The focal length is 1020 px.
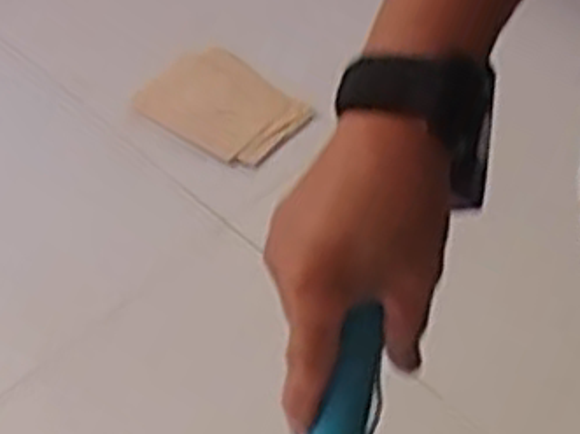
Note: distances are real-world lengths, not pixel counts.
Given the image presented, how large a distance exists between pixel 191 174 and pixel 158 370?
38.9 cm

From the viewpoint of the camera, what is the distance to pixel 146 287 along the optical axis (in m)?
1.533

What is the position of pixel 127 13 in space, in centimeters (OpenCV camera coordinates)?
(-35.5, -44.4, 220.2)

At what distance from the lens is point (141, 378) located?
1.419 meters

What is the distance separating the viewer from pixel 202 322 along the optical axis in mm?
1457

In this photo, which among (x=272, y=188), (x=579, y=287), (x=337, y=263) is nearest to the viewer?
(x=337, y=263)

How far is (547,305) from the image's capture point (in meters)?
1.322

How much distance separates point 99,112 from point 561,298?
1082 millimetres

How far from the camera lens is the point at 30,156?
196.7 centimetres

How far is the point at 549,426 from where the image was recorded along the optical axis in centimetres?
128.7

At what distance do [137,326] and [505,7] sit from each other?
3.654 ft

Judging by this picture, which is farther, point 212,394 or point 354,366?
point 212,394

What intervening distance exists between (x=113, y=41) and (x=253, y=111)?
0.552 m

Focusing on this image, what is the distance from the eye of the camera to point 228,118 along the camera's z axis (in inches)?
69.32

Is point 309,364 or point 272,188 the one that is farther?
point 272,188

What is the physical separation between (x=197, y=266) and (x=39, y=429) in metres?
0.329

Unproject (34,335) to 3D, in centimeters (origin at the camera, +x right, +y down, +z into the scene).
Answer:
(-38.4, 17.7, 151.8)

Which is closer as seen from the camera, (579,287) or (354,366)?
(354,366)

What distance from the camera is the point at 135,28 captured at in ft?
7.187

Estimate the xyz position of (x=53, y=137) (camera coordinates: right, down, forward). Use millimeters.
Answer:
(-470, -158, 2006)

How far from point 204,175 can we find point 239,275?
25.7cm

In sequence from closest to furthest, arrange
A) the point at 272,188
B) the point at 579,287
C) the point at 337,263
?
the point at 337,263 < the point at 579,287 < the point at 272,188

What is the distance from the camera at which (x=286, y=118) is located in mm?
1745
